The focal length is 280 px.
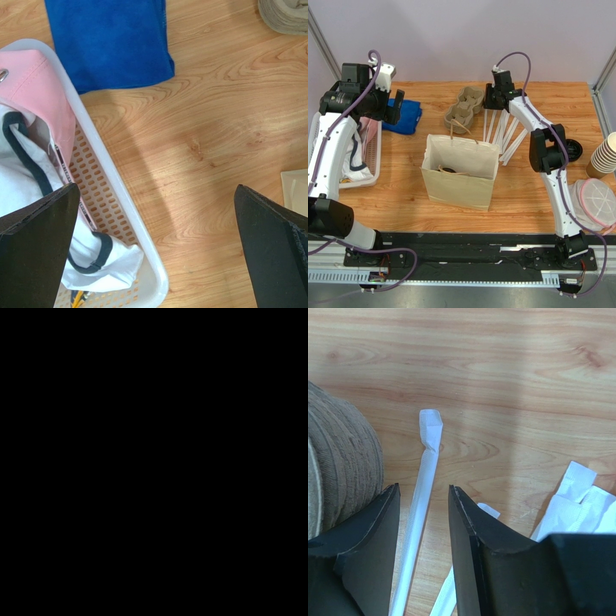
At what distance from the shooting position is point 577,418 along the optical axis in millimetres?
154

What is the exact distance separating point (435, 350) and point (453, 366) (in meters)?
0.014

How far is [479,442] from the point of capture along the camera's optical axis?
0.161 metres

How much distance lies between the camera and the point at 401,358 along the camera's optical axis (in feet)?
0.531

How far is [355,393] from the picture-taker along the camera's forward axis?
6.59 inches

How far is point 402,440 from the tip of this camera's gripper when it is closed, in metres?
0.039

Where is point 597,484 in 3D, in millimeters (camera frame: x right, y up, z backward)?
(71, -12, -156)

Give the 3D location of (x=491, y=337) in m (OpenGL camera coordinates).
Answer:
(0.016, 0.069, -0.155)

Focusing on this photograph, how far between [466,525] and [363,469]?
5.3cm

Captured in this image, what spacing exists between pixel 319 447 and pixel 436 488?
8.9 centimetres

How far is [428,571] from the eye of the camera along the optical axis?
0.173m

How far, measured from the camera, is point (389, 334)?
16.1 centimetres

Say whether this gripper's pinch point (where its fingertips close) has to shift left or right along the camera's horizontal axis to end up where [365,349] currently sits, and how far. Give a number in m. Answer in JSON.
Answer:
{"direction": "left", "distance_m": 0.038}

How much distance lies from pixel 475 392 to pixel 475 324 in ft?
0.123

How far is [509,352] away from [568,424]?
5.0cm

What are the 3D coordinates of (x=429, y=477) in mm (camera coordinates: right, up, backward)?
(-20, -10, -166)

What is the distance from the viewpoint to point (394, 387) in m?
0.164

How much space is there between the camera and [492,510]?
162 mm

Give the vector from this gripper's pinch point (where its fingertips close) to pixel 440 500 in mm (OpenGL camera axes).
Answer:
(8, -7, -20)

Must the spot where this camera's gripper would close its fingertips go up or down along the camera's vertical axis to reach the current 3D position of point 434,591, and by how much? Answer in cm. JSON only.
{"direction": "down", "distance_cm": 6.5}

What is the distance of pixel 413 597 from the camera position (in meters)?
0.175

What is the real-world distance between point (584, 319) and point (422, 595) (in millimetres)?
182
